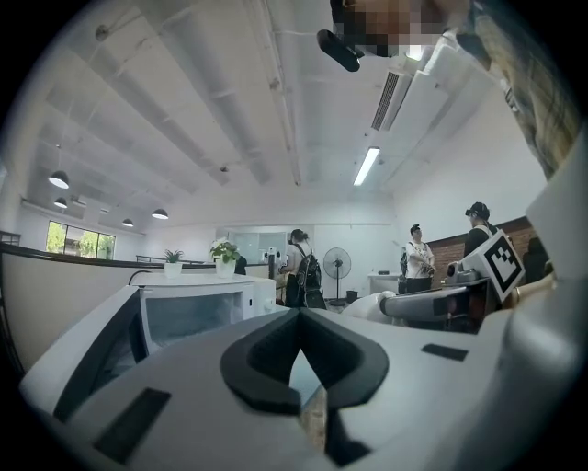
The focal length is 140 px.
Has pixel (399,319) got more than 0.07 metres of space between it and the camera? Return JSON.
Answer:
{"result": true}
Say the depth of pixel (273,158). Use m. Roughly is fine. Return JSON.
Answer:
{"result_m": 3.1}
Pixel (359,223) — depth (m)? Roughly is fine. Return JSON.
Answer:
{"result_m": 3.7}
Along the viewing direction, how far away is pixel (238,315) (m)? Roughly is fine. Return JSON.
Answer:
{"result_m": 0.4}
